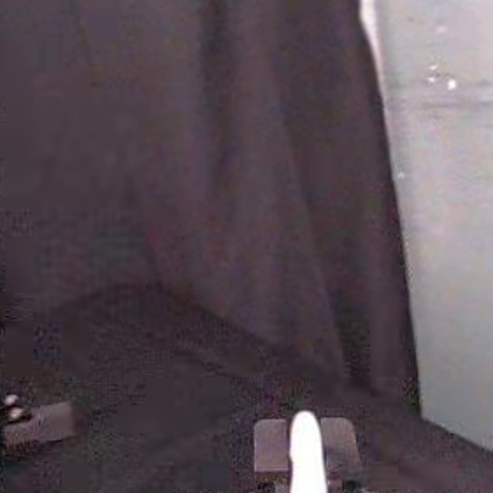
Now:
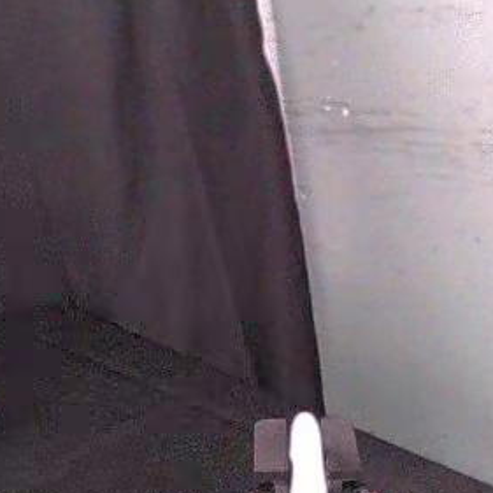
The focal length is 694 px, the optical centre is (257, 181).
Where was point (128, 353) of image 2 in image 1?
[216, 342]
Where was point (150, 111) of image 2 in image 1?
[239, 84]
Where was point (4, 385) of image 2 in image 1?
[89, 370]
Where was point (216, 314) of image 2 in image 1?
[307, 299]
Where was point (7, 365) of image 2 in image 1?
[93, 349]
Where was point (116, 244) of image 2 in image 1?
[203, 224]
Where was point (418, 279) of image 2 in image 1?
out of view
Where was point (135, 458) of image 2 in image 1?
[224, 462]
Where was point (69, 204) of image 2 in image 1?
[155, 182]
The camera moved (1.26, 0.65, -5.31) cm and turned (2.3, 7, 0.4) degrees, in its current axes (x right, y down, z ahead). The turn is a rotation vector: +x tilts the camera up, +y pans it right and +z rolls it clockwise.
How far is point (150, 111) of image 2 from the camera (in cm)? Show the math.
In image 1: (239, 84)
Lens distortion: small
With the camera's turn undone = (239, 84) rotated by (-2.3, -7, -0.4) degrees = (153, 112)
Shift in x = 153 - 150 = 3 px, too small to triangulate
Depth by eye ~ 86.4 cm
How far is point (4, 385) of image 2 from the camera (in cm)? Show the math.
In image 1: (89, 370)
Lens distortion: small
With the camera's turn undone = (89, 370) rotated by (-2.3, -7, -0.4) degrees = (-5, 410)
Shift in y = 410 - 385 = 25 px
Pixels from centre = 410 - 181 = 229 px
Depth = (focal length * move down - pixels from centre * move ahead) / shift = (694 * 0.65 - 229 * (-5.31)) / 25 = (451.1 - (-1215.99)) / 25 = 1667.09 / 25 = 66.7 cm
